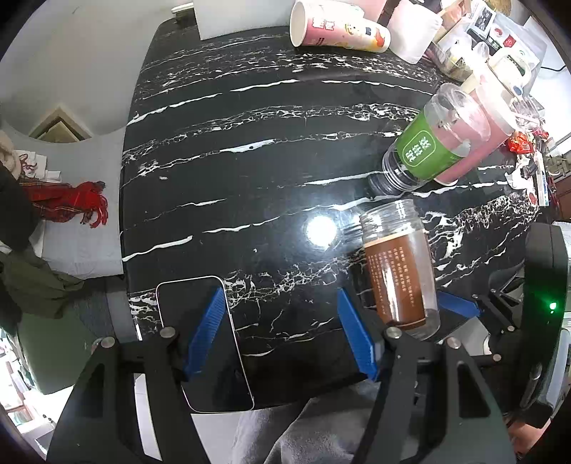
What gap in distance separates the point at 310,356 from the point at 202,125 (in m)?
0.286

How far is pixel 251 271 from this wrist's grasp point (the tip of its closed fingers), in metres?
0.080

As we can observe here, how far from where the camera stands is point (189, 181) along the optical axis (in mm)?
219

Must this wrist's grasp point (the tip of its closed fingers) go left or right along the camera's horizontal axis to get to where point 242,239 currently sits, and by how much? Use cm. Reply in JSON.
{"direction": "left", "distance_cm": 3.8}

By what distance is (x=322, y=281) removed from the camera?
0.206m

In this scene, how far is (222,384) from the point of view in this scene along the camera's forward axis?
0.175 metres

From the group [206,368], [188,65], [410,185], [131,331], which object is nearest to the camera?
[206,368]

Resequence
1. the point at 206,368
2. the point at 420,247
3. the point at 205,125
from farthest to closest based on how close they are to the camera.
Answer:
the point at 205,125, the point at 206,368, the point at 420,247

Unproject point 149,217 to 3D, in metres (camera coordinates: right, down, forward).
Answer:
(-0.145, -0.013, 0.209)

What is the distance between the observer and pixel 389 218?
0.161 meters

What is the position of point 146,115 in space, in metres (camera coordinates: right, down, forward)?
(-0.192, -0.160, 0.237)

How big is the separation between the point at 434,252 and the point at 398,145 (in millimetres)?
135

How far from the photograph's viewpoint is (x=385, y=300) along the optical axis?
164mm

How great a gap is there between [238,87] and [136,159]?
164 millimetres

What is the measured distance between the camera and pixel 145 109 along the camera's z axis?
0.784 feet

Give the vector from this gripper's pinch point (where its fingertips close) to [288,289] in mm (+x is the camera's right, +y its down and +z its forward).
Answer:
(6, 23, 73)

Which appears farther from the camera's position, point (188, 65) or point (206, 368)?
point (188, 65)

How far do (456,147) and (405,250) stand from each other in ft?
0.323

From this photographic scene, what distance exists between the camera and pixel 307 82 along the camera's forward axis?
0.259 m

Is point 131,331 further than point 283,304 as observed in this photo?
Yes

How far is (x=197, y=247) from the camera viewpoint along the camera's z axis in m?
0.206

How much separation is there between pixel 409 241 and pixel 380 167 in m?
0.119

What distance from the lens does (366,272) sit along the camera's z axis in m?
0.211

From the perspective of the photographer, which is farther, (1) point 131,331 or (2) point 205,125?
(1) point 131,331

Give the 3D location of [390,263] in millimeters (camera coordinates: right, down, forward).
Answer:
(87, 28, 160)

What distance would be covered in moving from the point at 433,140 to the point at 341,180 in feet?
0.360

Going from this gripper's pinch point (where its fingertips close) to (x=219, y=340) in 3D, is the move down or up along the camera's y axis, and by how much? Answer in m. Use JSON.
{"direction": "down", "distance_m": 0.072}
